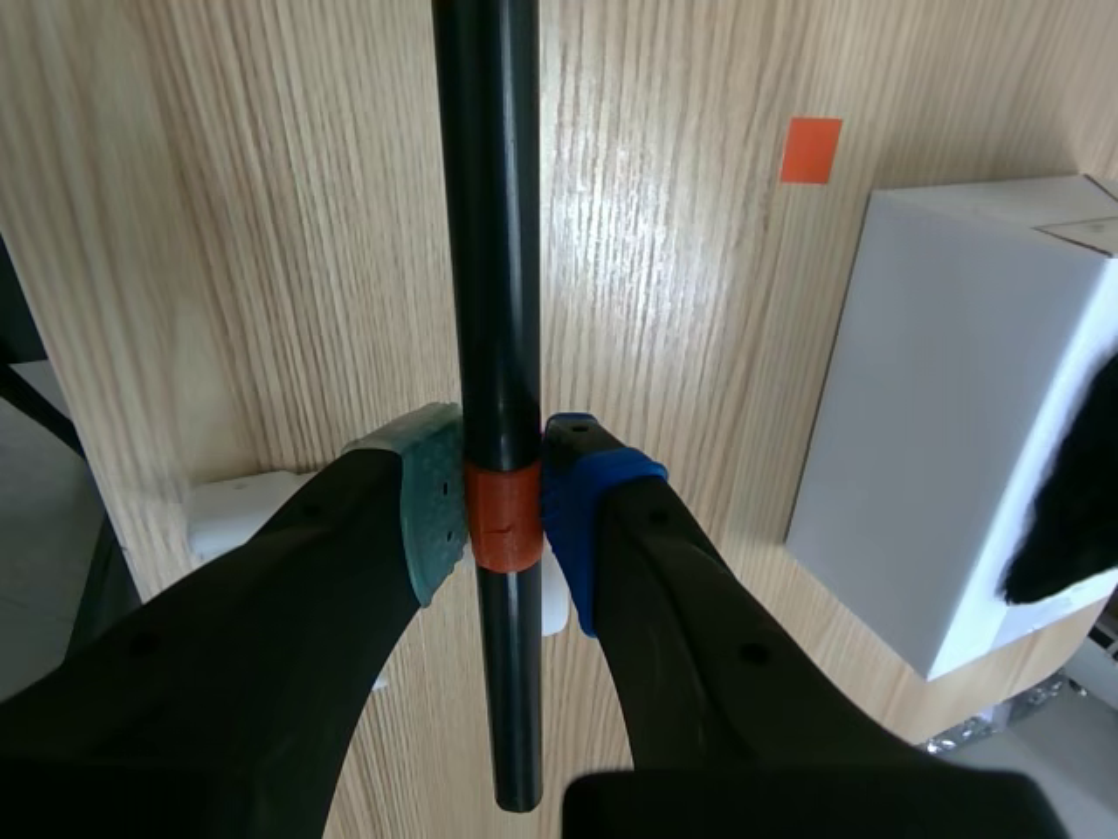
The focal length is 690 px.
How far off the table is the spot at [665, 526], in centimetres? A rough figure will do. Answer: Around 12 cm.
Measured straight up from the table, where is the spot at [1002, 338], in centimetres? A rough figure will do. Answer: Around 6 cm.
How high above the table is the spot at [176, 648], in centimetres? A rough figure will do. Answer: Around 12 cm.
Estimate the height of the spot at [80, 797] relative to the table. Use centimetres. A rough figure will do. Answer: Around 14 cm.
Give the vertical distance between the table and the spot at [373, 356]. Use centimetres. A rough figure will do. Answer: Around 0 cm.
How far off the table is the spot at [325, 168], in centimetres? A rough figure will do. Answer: Around 0 cm.
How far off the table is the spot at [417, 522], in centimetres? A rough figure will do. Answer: Around 9 cm.
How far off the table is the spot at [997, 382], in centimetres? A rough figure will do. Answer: Around 6 cm.
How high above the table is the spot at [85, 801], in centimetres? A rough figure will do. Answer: Around 14 cm.
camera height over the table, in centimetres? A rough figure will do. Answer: Around 17 cm.
